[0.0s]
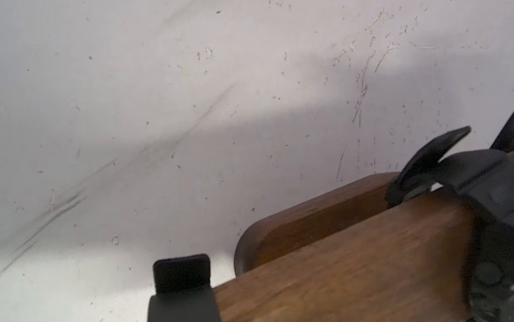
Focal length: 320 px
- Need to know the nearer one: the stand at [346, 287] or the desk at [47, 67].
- the stand
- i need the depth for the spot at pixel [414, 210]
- approx. 5.3 inches
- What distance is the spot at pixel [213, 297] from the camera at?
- approx. 3.9 inches
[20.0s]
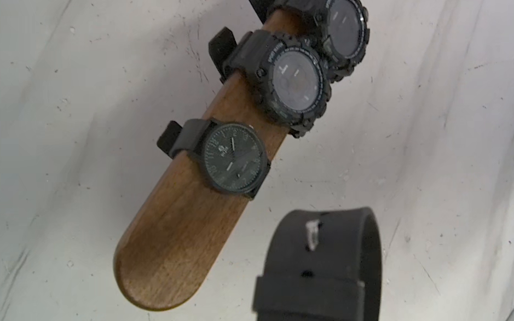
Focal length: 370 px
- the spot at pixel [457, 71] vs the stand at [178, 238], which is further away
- the spot at pixel [457, 71]
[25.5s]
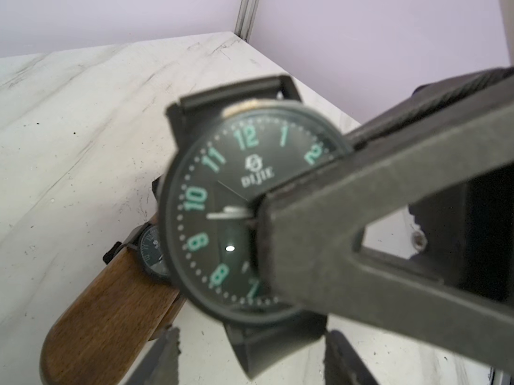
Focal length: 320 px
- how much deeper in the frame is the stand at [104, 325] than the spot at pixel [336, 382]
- approx. 4.3 inches
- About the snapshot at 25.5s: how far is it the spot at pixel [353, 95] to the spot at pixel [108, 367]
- approx. 26.2 inches
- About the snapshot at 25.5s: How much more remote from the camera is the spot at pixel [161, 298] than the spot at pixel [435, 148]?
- approx. 6.5 inches
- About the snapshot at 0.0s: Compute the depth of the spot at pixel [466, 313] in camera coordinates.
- approx. 5.3 inches
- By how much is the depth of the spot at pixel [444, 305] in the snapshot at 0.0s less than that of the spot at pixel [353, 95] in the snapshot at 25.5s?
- 22.4 inches
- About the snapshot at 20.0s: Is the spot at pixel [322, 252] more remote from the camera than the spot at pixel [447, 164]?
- no
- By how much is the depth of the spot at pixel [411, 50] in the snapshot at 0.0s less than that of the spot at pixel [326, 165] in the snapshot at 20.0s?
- 3.1 inches
